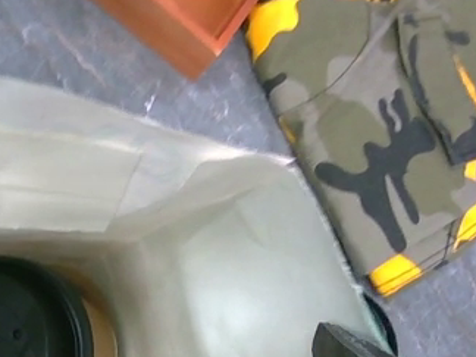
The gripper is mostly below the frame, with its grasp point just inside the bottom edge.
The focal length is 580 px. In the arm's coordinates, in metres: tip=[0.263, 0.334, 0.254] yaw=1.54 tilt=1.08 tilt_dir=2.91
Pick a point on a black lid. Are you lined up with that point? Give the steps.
Black lid: pixel (34, 312)
Spot straight below the gripper: (66, 351)
Gap right in the image ≈ -0.015 m
Gap up in the image ≈ 0.017 m
Image right, in the arm's axes = (cos(yaw), sin(yaw)) = (cos(1.54), sin(1.54)) = (0.031, 1.000)
Image up, in the arm's axes = (-sin(yaw), cos(yaw)) = (-1.000, 0.031)
Move = gap right × image right + gap up × image up = -0.015 × (0.031, 1.000) + 0.017 × (-1.000, 0.031) = (-0.017, -0.014) m
Goal = tip + move = (0.263, 0.334) + (-0.017, -0.014) = (0.246, 0.320) m
Length of the move = √((-0.017)² + (-0.014)²) = 0.022 m
Lined up (within 0.02 m)? 0.022 ≥ 0.02, so no
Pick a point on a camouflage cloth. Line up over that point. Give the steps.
Camouflage cloth: pixel (429, 121)
Spot straight below the gripper: (66, 351)
Gap right in the image ≈ 0.306 m
Gap up in the image ≈ 0.187 m
Image right, in the arm's axes = (cos(yaw), sin(yaw)) = (cos(1.54), sin(1.54)) = (0.031, 1.000)
Image up, in the arm's axes = (-sin(yaw), cos(yaw)) = (-1.000, 0.031)
Move = gap right × image right + gap up × image up = 0.306 × (0.031, 1.000) + 0.187 × (-1.000, 0.031) = (-0.178, 0.312) m
Goal = tip + move = (0.263, 0.334) + (-0.178, 0.312) = (0.085, 0.646) m
Length of the move = √((-0.178)² + 0.312²) = 0.359 m
Lined up already (within 0.02 m)? 0.359 ≥ 0.02, so no
